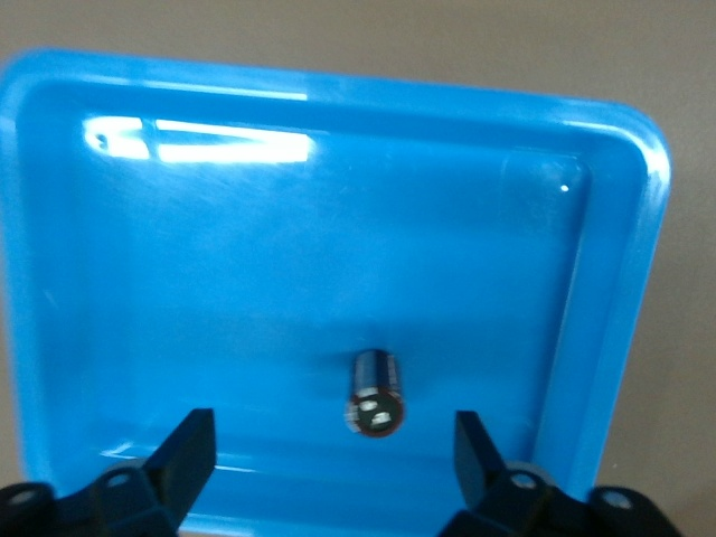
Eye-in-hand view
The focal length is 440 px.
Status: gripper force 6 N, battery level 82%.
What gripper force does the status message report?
The reported gripper force is 6 N.
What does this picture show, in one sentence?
It shows a small dark cylindrical object in a shiny blue tray, with a black gripper's fingers at the bottom edge.
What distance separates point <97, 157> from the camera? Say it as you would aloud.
nine inches
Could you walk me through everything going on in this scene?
A glossy blue tray sits on a plain tan surface, with bright light reflecting off its upper left area. Inside it is a single small dark cylinder with some pale markings. Two black gripper fingers reach in from the bottom corners of the view.
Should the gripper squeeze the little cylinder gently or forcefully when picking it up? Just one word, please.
Gently
